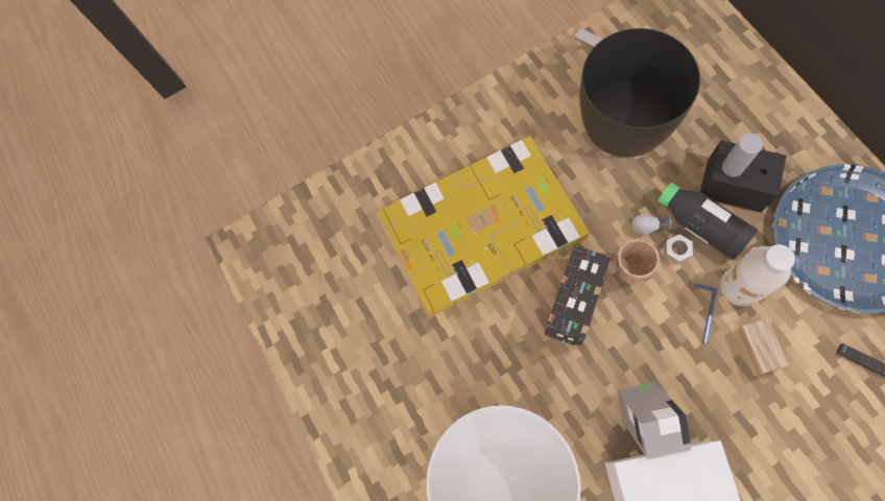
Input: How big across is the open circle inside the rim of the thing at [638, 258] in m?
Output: 0.045
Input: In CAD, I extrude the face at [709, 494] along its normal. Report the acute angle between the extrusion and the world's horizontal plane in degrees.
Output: 90
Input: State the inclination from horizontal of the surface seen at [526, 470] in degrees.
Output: 0
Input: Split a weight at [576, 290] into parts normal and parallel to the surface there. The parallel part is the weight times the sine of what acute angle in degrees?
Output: 0
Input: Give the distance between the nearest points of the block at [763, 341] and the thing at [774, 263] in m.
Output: 0.025
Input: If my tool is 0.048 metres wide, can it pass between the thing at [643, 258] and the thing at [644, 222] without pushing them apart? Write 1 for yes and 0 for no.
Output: 0
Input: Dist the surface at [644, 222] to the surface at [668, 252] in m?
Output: 0.049
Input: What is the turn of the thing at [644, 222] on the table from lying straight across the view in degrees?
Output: 4
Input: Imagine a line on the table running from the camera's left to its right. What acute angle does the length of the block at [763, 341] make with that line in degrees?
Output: 75
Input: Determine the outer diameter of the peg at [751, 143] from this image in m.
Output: 0.027
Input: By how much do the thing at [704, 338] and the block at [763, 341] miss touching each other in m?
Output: 0.030
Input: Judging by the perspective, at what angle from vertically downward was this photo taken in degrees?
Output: 19
